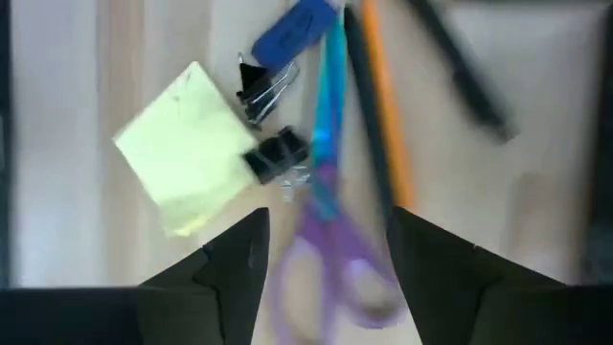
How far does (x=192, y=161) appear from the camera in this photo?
193 millimetres

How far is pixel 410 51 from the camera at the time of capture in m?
0.17

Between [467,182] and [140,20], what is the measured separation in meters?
0.22

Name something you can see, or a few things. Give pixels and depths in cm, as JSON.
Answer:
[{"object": "blue eraser-like block", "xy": [291, 28], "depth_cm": 16.4}, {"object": "thin orange stick", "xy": [384, 114], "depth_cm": 17.2}, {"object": "purple-handled scissors", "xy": [326, 207], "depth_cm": 18.7}]

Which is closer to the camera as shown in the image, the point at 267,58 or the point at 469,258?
the point at 469,258

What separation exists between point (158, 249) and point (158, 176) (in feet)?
0.17

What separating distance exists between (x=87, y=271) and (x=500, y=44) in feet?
0.99

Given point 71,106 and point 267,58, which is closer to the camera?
point 267,58

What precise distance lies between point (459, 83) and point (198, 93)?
14.8 centimetres

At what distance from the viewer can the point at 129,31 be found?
0.635 ft

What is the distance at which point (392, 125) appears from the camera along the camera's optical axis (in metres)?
0.17

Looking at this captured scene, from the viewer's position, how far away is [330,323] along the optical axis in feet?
0.65

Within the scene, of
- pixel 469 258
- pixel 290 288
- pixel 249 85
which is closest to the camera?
pixel 469 258

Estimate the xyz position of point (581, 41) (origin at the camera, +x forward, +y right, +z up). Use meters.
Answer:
(0.153, 0.138, 0.065)

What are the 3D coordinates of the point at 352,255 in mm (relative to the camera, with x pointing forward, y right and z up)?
(190, 29, -50)

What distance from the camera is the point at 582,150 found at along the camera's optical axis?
0.16 metres

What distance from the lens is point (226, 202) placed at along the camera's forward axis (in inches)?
7.72

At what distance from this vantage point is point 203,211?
0.650ft
